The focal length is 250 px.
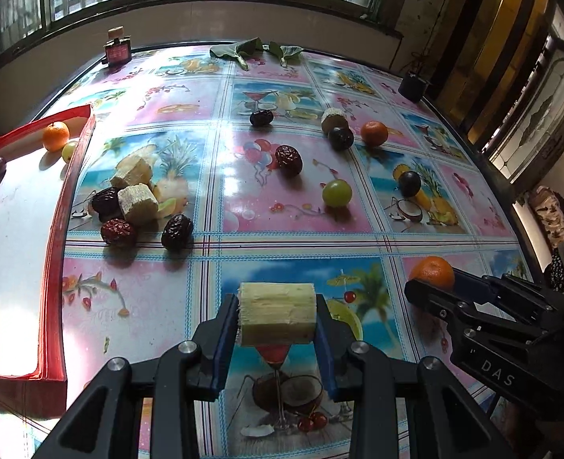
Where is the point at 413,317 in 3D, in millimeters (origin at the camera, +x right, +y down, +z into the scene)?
(103, 68, 164)

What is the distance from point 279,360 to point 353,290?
73 millimetres

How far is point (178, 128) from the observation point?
0.236 metres

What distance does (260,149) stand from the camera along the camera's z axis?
0.234m

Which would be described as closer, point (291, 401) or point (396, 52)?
point (291, 401)

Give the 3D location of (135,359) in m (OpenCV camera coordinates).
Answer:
(-0.089, 0.079, 0.115)

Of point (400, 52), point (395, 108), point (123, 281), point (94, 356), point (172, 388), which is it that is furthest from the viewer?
point (400, 52)

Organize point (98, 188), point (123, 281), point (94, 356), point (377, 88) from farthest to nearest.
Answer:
1. point (377, 88)
2. point (98, 188)
3. point (123, 281)
4. point (94, 356)

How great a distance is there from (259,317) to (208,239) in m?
0.089

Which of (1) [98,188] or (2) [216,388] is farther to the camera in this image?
(1) [98,188]

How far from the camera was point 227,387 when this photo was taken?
0.117m

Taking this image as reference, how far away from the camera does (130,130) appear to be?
22.7 cm

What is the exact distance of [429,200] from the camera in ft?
0.815

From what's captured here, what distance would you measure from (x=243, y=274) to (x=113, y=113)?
0.925 ft

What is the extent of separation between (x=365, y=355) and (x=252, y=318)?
0.162 ft

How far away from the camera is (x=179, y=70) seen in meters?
0.335

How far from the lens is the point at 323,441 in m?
0.102

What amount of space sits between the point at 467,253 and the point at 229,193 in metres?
0.256

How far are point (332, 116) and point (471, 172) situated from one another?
0.933ft

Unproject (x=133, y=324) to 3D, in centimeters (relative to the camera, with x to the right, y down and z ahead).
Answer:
(-9.3, 5.9, 12.6)

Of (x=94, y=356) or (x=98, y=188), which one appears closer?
(x=94, y=356)

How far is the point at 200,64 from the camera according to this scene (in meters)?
0.356

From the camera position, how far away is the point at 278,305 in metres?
0.103
